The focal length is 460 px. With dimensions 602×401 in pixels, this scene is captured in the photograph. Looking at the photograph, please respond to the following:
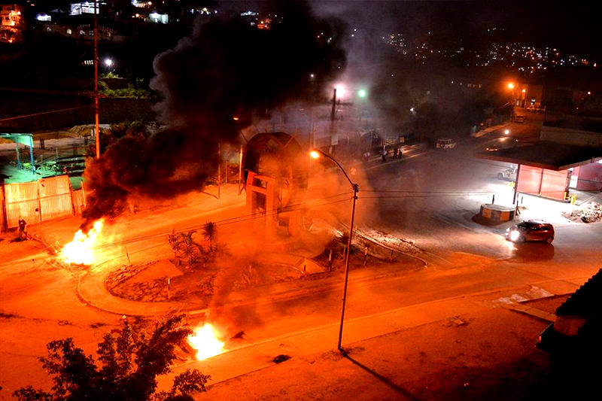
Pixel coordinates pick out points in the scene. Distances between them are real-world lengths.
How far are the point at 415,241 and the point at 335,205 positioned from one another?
6090 millimetres

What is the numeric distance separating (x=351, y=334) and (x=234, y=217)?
1167 centimetres

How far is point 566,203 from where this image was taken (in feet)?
105

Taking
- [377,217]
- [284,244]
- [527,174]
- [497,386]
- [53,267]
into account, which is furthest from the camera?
[527,174]

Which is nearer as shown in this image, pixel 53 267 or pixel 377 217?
pixel 53 267

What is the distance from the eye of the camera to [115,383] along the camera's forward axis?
708 centimetres

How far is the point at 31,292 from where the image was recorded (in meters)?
16.2

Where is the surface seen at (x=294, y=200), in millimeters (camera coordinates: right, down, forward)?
(-304, 0, 21844)

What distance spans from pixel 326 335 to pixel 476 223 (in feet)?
56.0

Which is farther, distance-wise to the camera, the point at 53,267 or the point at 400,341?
the point at 53,267

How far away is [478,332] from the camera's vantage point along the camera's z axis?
14.5 meters

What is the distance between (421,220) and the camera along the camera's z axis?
2816cm

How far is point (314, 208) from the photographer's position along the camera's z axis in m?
26.7

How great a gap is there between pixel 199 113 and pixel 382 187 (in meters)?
16.6

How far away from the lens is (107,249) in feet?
66.0

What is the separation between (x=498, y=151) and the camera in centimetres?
3494

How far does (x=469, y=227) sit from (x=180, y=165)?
56.4ft

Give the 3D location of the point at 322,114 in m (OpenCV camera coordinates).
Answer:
(2.28, -9.12, 48.81)

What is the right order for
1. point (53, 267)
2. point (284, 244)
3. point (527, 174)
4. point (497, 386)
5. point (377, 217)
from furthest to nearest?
point (527, 174)
point (377, 217)
point (284, 244)
point (53, 267)
point (497, 386)

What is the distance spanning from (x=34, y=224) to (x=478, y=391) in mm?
20707

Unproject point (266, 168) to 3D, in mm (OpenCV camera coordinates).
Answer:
(-1789, -1652, 24000)

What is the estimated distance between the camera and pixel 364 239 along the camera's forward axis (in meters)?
24.0

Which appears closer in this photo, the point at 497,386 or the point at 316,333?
the point at 497,386
